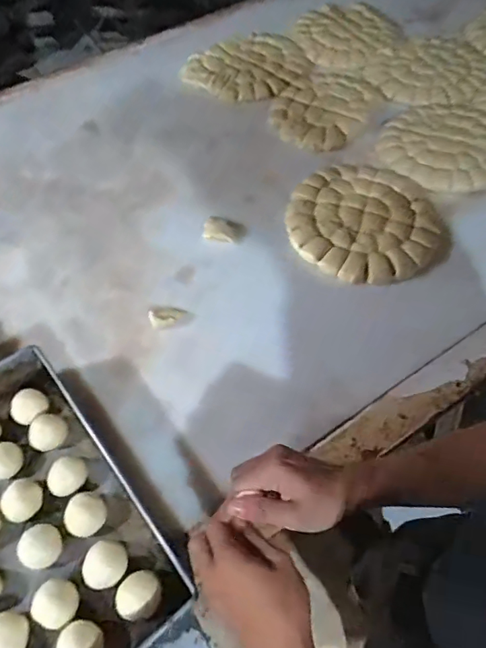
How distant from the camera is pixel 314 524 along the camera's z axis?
1.527ft

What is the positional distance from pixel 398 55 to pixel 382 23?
0.173 m

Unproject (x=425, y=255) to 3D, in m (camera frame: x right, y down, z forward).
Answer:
(0.304, -0.114, 0.830)

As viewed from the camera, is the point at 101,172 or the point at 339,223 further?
the point at 101,172

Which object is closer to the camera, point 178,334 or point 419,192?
point 178,334

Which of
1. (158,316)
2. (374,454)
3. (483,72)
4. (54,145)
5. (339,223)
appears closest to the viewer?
(374,454)

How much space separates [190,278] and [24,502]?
42.4 centimetres

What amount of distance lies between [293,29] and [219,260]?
82.4 centimetres

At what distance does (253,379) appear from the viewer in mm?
715

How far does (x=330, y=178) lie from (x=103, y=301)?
487 mm

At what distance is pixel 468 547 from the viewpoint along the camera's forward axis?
0.489 m

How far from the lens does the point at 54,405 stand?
0.713 meters

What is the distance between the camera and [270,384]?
72.1 centimetres

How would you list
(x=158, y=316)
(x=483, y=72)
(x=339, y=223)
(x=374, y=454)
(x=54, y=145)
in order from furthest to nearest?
1. (x=483, y=72)
2. (x=54, y=145)
3. (x=339, y=223)
4. (x=158, y=316)
5. (x=374, y=454)

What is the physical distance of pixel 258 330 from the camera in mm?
828

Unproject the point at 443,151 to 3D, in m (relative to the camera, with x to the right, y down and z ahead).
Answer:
(0.403, -0.347, 1.002)

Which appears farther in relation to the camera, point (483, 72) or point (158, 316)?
point (483, 72)

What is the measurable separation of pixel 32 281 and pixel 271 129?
1.975ft

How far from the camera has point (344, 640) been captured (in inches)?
51.05

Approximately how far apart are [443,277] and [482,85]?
1.955 ft

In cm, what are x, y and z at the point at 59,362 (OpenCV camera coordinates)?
(-27.9, 5.8, 75.9)

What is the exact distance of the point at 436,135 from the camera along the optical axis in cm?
103.1

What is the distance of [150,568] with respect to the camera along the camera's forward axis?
0.596 metres
